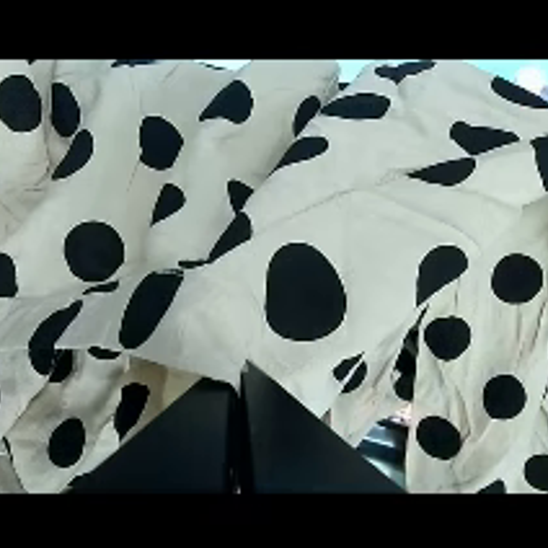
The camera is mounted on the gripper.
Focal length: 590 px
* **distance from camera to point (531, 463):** 0.400 meters
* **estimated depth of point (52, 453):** 0.372 meters
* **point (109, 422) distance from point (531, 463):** 0.278 meters
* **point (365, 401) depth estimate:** 0.382 meters
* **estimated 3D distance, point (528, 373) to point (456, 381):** 0.042 meters
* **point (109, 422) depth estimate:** 0.368 meters
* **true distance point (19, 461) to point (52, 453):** 0.022 meters
